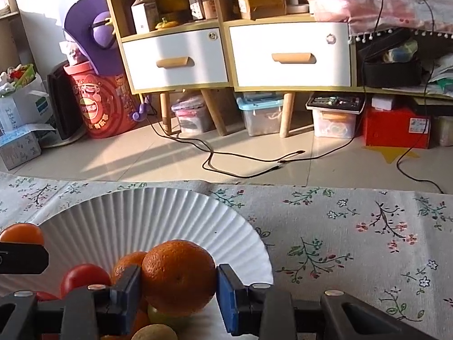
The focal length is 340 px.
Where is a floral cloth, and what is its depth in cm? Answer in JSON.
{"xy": [451, 265], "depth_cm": 18.0}
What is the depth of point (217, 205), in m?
0.24
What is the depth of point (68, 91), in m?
1.31
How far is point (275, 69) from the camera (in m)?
0.92
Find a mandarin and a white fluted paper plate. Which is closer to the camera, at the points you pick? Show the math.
Mandarin: at (179, 270), depth ≈ 13.0 cm
White fluted paper plate: at (104, 228), depth ≈ 27.2 cm
Comparison: 13.0 < 27.2
Closer to the camera: mandarin
